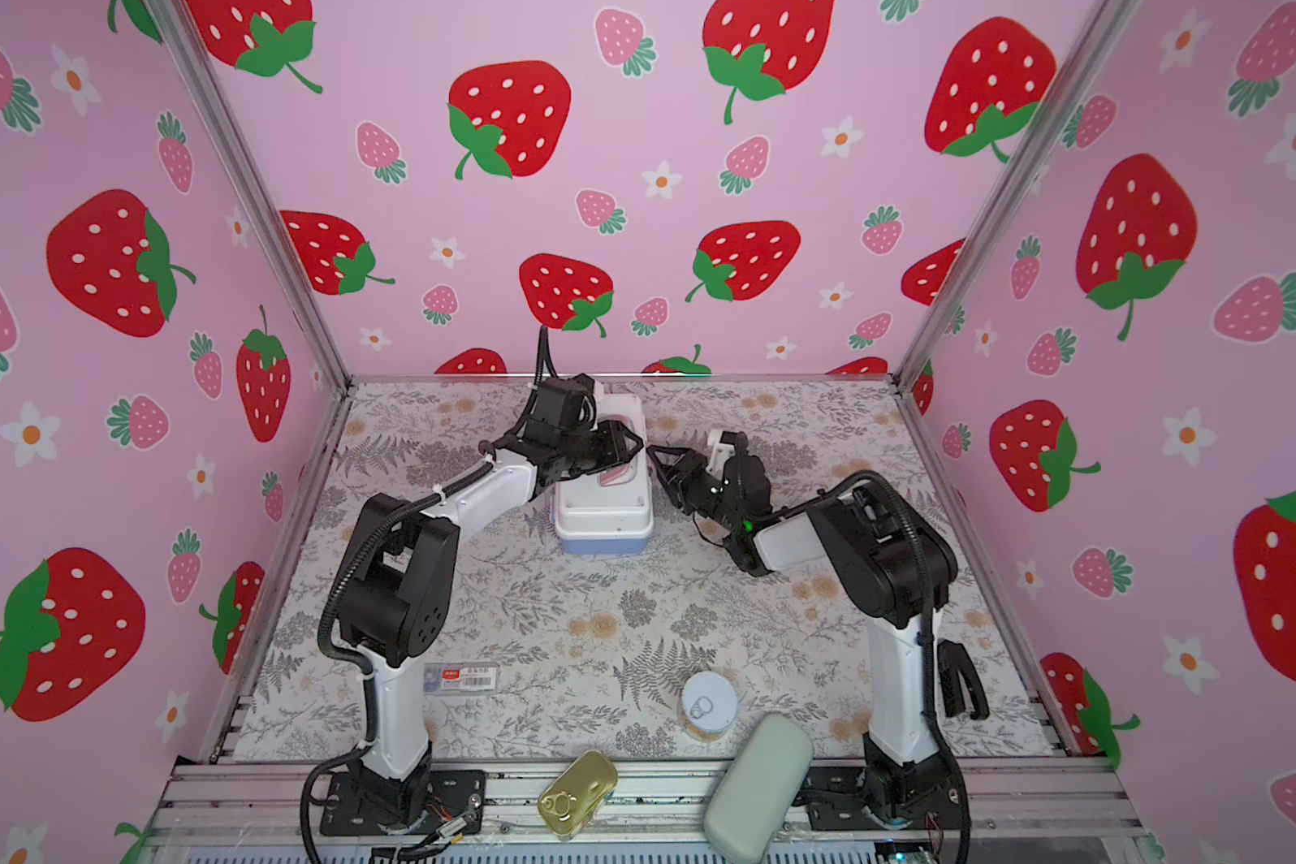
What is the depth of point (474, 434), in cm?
114.8
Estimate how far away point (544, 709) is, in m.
0.834
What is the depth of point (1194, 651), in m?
0.670
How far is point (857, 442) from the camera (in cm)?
113.8
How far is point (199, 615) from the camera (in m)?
0.837
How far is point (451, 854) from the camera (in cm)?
72.1
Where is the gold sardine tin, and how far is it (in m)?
(576, 795), 0.722 m
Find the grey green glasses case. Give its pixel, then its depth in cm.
(753, 798), 73.0 cm
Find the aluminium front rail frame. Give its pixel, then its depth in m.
(222, 821), 0.751 m
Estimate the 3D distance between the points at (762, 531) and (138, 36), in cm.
100.5
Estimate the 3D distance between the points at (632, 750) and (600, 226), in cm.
82.0
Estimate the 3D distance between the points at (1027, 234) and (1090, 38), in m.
0.258
